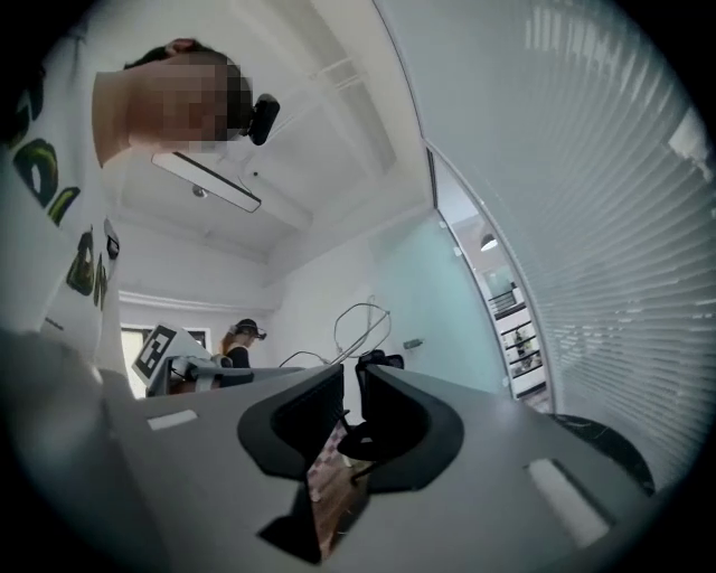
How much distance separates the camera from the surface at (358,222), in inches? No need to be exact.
89 in.
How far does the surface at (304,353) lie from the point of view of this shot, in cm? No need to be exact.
220 cm, roughly.
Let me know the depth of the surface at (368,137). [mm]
Estimated at 1727 mm.
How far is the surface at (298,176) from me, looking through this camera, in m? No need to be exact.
About 2.05 m from the camera.
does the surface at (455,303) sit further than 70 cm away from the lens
yes
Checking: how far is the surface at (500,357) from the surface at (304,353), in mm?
About 2337 mm, straight-line.
